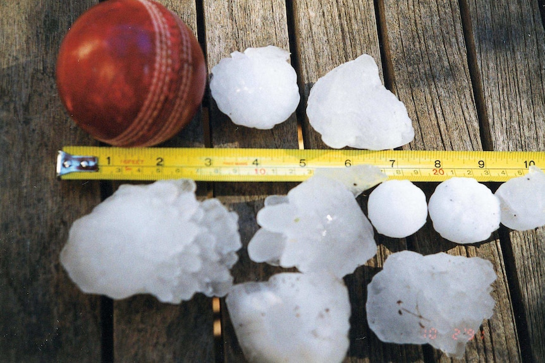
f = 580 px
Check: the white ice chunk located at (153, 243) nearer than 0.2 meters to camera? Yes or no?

no

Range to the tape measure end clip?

Somewhere near 0.311 meters.

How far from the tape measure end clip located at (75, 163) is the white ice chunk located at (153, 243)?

Approximately 0.071 meters.

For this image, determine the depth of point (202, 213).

I'd say 0.293 meters.

